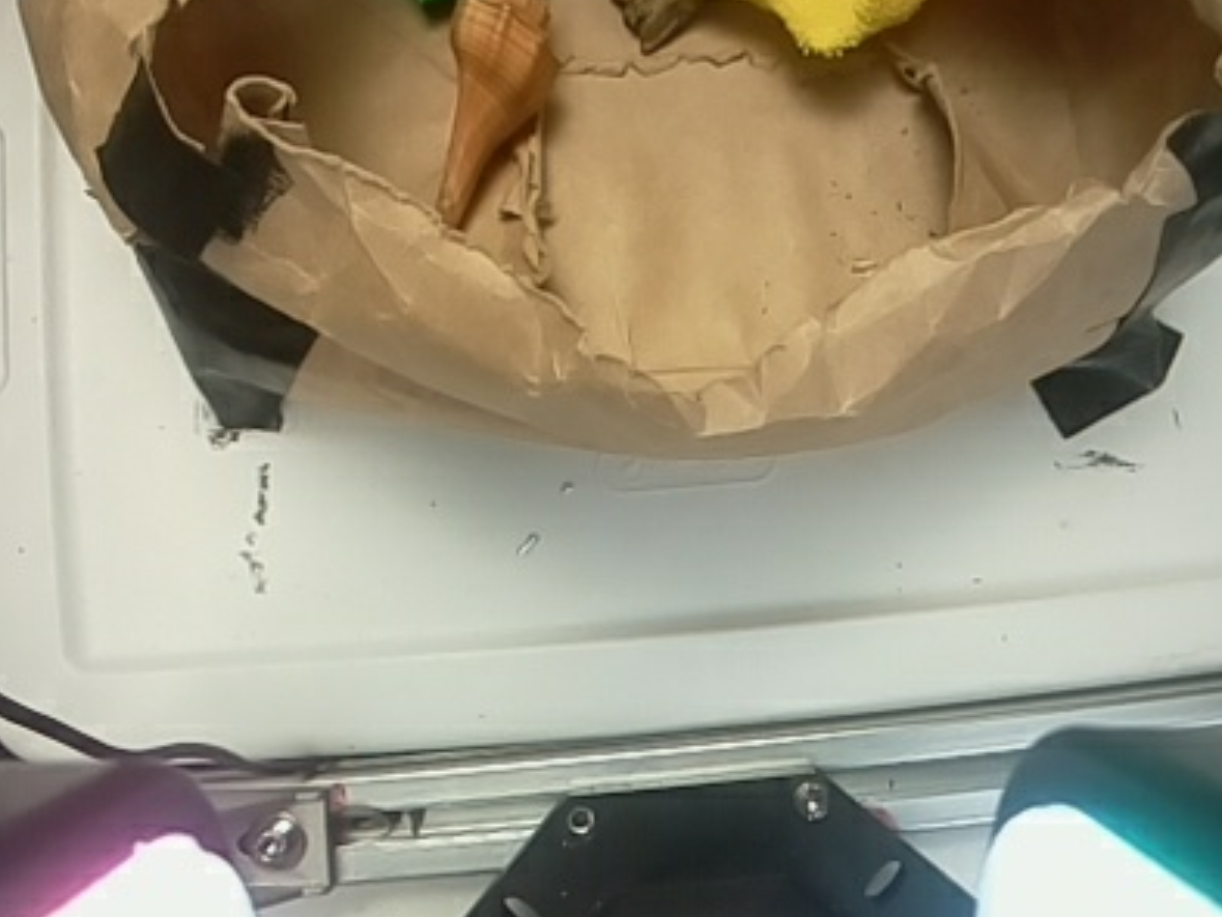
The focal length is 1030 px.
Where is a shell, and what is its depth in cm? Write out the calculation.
Location: (495, 85)
Endpoints: (459, 90), (552, 97)
Span in the image = √((552 - 459)² + (97 - 90)²) = 93 px
True span ≈ 2.5 cm
Distance = focal length × true span / span in the image = 1030 × 2.5 / 93 = 27.7 cm
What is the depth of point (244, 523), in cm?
28.7
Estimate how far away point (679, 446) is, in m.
0.162
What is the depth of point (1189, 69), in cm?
25.3
